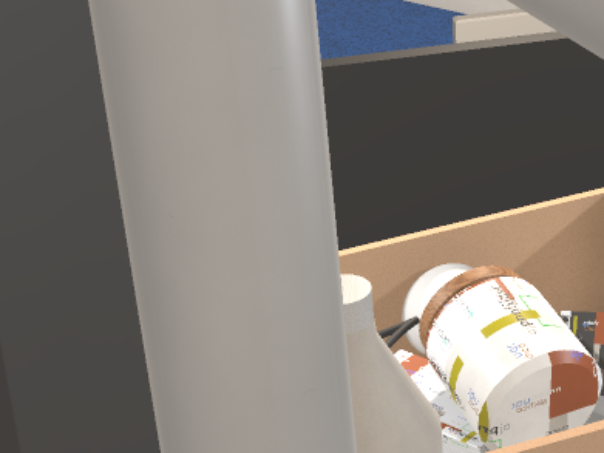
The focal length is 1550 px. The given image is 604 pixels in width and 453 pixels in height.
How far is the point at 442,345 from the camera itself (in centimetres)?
102.3

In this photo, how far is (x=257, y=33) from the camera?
0.485 meters

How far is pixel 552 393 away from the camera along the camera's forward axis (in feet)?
3.241

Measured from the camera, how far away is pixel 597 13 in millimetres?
374

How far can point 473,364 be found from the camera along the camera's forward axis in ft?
3.259

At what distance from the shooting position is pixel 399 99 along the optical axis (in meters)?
1.375

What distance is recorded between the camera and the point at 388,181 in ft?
4.619

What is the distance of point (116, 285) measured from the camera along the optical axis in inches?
26.39
